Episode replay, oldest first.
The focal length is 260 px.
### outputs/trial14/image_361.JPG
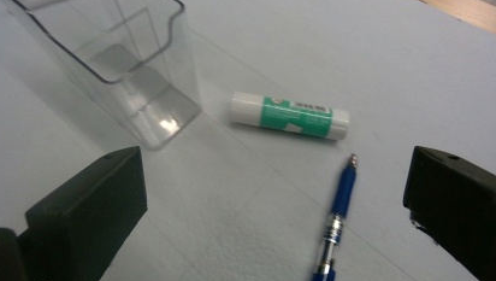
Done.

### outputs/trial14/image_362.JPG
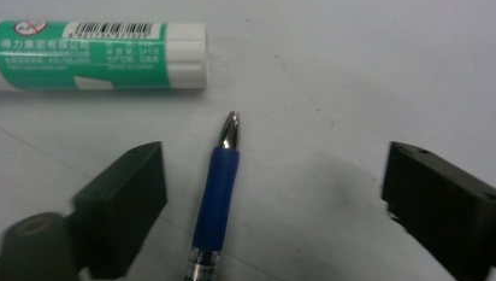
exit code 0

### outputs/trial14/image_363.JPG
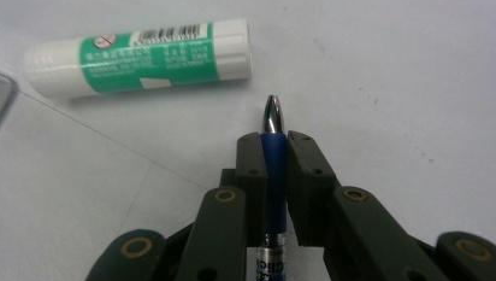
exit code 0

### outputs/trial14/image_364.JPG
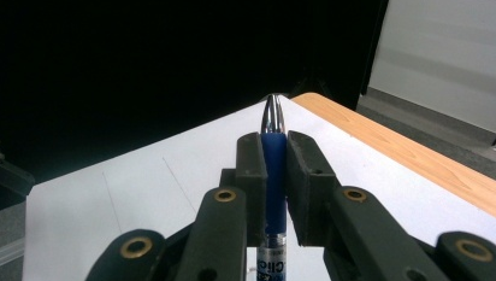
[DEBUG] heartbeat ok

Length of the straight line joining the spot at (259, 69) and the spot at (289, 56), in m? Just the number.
0.184
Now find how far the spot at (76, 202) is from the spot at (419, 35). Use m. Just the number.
1.677
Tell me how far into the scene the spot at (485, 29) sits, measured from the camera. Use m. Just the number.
1.175
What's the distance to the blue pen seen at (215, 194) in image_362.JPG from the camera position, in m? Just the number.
0.103
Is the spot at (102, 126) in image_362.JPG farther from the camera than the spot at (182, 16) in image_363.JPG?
nope
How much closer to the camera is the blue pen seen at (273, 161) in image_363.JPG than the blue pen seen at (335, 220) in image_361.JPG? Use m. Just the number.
0.097
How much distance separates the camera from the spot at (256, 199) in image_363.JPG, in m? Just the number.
0.074
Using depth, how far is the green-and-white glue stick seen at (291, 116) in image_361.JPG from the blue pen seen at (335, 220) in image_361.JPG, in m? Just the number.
0.085
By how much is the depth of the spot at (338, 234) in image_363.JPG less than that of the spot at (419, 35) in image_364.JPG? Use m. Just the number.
1.320
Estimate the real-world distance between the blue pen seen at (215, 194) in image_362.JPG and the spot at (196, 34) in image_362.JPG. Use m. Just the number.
0.061
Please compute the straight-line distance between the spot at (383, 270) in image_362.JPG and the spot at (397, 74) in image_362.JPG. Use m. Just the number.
0.092
